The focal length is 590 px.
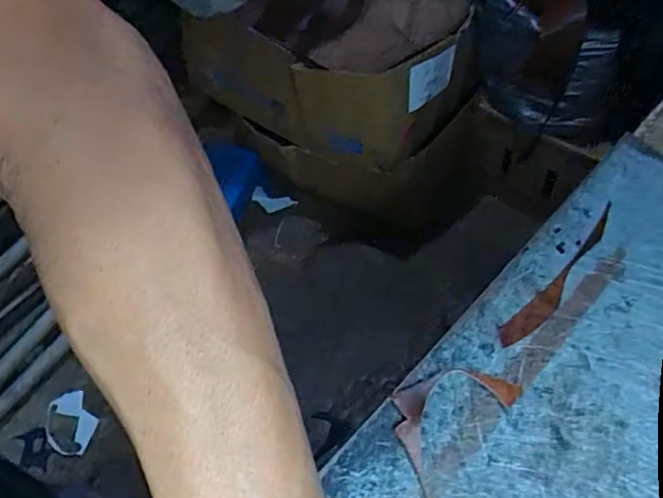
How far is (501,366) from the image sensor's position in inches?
15.17

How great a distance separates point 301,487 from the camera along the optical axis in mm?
197

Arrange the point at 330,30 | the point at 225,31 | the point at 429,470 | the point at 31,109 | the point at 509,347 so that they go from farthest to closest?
1. the point at 330,30
2. the point at 225,31
3. the point at 509,347
4. the point at 429,470
5. the point at 31,109

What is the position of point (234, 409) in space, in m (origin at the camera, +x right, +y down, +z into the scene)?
(-0.031, 0.051, 0.186)

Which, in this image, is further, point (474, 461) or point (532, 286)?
point (532, 286)

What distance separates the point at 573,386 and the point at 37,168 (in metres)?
0.336

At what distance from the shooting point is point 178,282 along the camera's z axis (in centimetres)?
18.4

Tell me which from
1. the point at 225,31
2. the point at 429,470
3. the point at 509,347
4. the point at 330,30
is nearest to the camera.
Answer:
the point at 429,470

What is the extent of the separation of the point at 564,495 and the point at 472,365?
91 mm

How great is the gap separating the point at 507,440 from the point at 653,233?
196 millimetres

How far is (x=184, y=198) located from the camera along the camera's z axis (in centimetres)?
19.1

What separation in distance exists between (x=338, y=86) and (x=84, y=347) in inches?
42.06

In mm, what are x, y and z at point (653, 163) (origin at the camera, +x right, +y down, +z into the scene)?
(252, -67, 460)

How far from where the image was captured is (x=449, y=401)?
375mm

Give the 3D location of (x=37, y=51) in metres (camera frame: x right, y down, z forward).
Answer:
(-0.085, -0.057, 0.170)

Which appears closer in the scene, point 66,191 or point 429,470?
point 66,191

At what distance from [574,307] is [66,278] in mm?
339

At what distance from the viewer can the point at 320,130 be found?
50.71 inches

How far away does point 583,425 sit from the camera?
0.366m

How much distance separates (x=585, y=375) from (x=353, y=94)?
3.137 ft

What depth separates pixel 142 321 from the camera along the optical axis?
18.0 centimetres

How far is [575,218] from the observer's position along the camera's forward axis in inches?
17.46
